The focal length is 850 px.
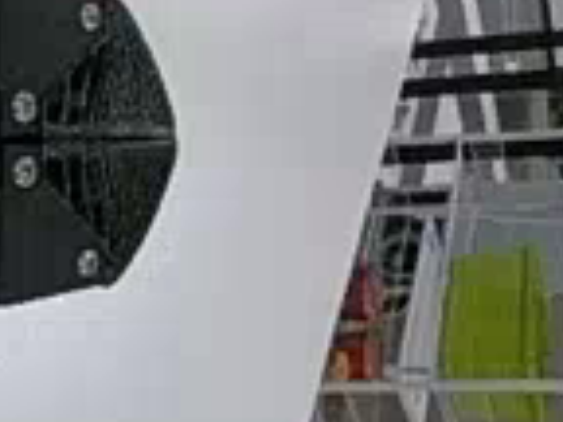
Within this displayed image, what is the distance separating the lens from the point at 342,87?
67.8cm

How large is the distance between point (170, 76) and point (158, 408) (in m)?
0.156

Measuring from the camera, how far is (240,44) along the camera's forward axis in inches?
19.94

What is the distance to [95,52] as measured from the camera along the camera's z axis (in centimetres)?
18.1

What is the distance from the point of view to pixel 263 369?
0.524 meters

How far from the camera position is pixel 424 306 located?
87.99 inches

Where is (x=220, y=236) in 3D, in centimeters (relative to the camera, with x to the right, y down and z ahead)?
(-3.0, 1.3, 47.9)

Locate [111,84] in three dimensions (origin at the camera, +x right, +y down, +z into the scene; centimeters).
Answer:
(-3.4, -2.7, 18.7)

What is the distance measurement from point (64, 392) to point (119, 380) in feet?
0.123

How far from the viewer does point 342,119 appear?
67.6 cm

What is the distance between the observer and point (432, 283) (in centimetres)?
233.3

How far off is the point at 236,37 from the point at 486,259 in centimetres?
138.9

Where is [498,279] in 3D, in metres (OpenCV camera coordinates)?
(0.454, 0.145, 1.749)

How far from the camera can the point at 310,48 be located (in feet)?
2.029

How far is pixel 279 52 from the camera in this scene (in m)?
0.561

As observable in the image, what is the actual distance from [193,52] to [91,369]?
171 mm

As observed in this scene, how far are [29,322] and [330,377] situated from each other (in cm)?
150.1
